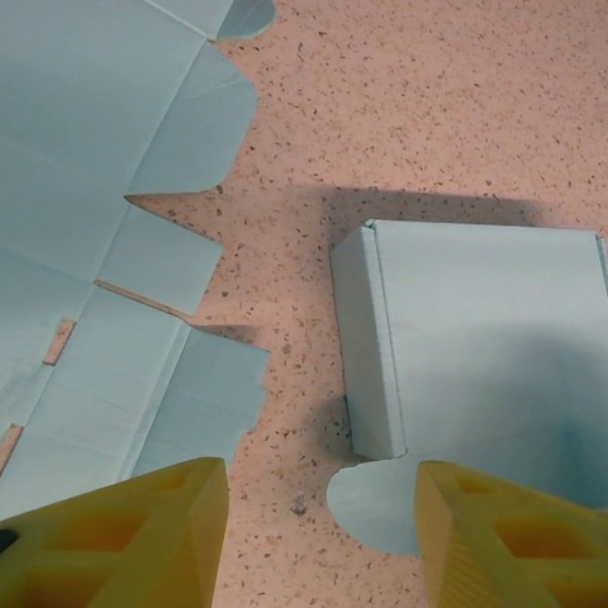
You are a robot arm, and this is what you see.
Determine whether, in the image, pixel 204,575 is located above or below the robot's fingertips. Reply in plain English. Pixel 204,575 appears below the robot's fingertips in the image.
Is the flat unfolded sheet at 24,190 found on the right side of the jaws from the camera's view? No.
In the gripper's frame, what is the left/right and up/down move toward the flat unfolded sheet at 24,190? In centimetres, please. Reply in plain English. In the end effector's frame, pointing the fingers straight at the flat unfolded sheet at 24,190 calls for a shift of 13 centimetres to the left and 2 centimetres up.
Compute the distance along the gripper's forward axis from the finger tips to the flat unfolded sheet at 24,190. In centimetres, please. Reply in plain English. To be level with the flat unfolded sheet at 24,190, the gripper must still advance 14 centimetres.
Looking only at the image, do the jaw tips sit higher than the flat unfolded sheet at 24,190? No.
